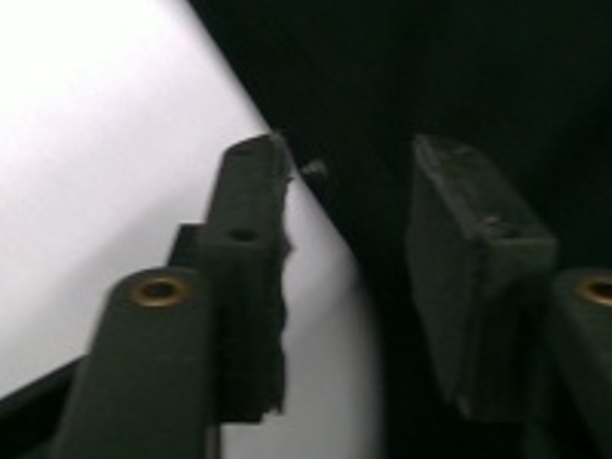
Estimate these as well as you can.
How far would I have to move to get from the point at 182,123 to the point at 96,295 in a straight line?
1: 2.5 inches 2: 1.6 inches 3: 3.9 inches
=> 2: 1.6 inches
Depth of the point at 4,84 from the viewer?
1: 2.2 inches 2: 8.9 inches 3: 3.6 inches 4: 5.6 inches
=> 4: 5.6 inches
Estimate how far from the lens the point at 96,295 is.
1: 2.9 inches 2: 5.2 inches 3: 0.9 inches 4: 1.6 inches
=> 2: 5.2 inches
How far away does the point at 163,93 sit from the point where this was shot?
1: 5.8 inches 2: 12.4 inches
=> 1: 5.8 inches
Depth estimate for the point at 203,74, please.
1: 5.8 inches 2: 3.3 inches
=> 1: 5.8 inches
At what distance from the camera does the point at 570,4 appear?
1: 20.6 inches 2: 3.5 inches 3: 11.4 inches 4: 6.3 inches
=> 4: 6.3 inches
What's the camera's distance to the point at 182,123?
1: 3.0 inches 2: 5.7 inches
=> 2: 5.7 inches
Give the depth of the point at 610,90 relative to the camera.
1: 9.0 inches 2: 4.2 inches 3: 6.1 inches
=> 3: 6.1 inches
